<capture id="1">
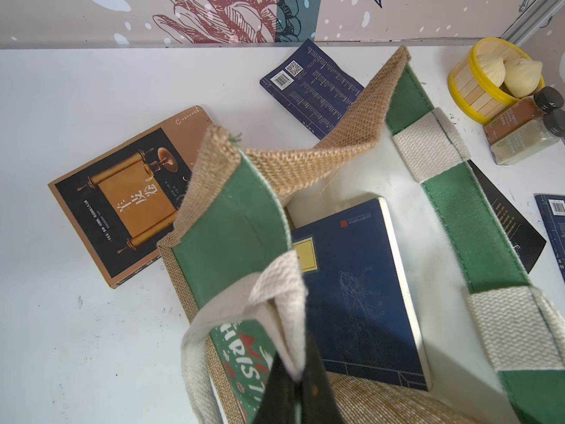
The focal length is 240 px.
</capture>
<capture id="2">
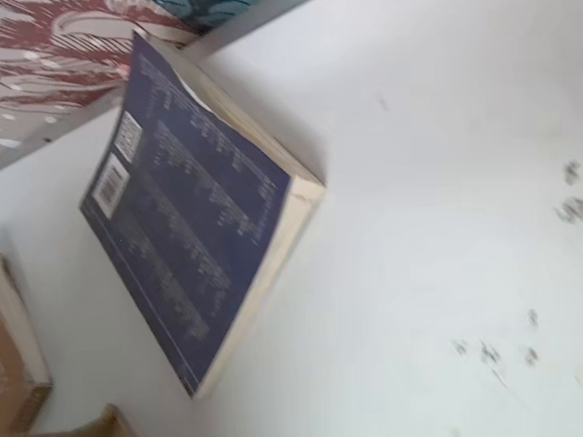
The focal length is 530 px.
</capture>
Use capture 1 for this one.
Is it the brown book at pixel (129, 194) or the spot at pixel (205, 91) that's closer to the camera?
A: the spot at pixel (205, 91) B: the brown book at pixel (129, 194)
B
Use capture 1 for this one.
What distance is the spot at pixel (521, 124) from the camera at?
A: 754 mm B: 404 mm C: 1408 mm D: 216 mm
B
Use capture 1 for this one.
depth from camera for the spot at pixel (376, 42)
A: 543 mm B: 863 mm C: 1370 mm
A
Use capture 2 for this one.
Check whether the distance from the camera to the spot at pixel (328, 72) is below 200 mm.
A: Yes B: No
B
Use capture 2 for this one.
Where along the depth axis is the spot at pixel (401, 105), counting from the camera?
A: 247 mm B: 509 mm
A
